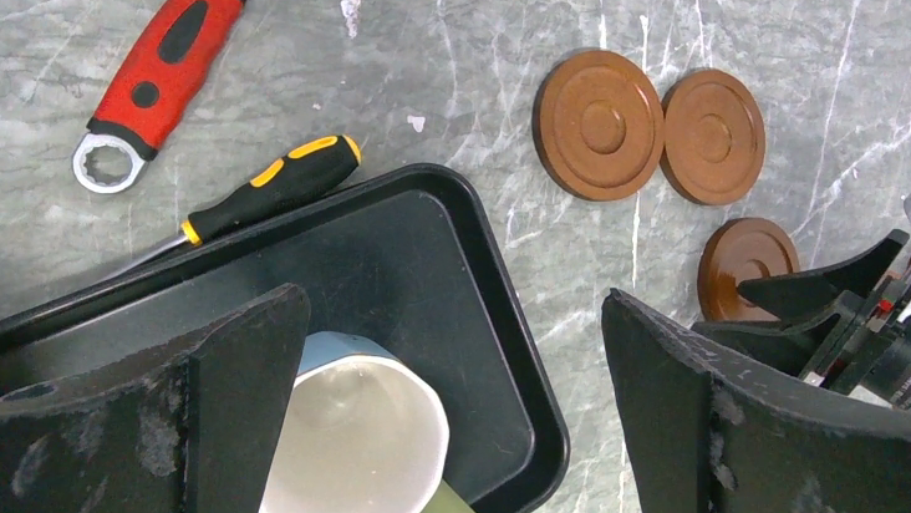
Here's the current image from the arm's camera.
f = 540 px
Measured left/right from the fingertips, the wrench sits 0.161 m to the left.
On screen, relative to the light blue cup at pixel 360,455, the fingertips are higher.
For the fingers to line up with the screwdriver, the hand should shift 0.086 m to the left.
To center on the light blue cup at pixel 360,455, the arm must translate left.
